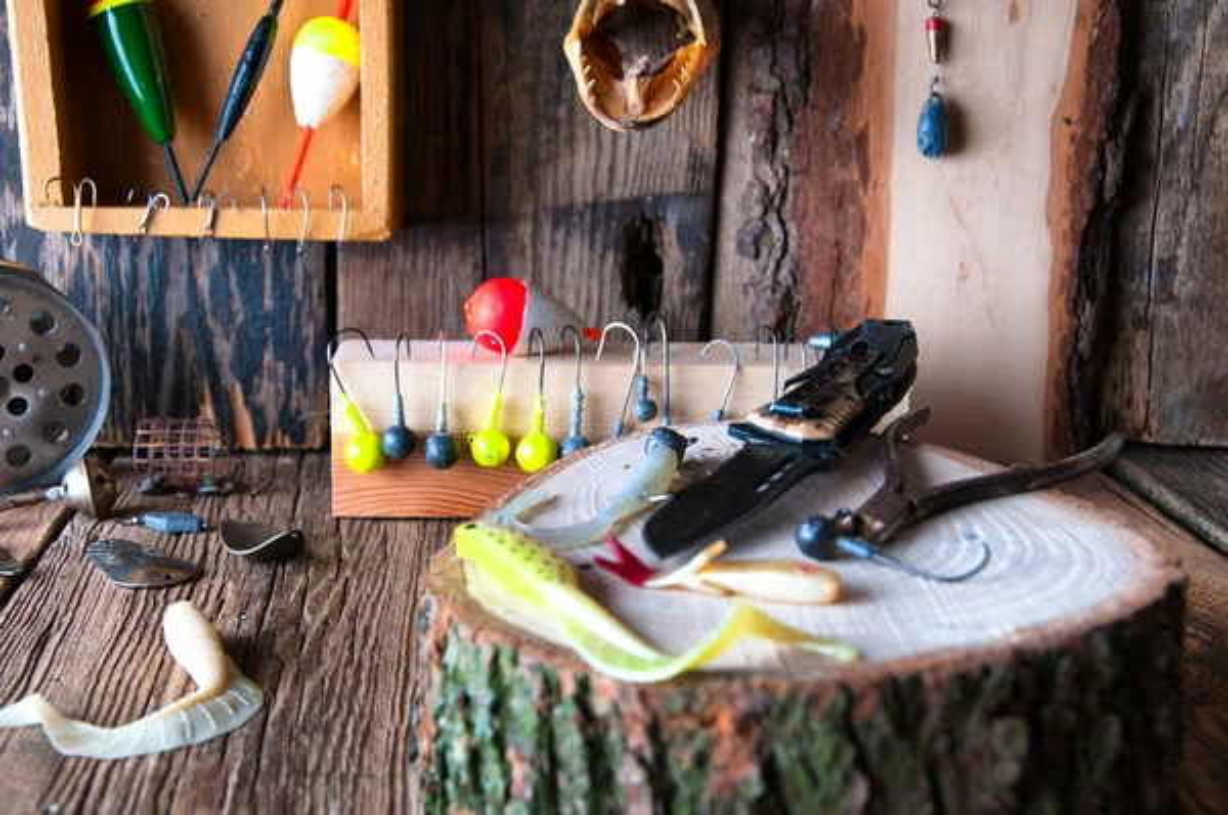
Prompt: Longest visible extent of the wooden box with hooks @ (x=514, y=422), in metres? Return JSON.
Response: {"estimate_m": 0.219}

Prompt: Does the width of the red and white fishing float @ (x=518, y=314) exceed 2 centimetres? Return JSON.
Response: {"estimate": true}

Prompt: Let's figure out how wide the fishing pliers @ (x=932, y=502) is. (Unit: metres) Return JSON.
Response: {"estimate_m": 0.057}

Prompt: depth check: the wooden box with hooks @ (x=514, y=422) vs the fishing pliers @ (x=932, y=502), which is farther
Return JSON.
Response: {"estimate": "wooden box with hooks"}

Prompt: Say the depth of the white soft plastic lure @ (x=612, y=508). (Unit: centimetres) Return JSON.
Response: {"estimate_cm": 65.7}

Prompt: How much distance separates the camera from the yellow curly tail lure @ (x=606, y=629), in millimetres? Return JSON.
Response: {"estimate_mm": 576}

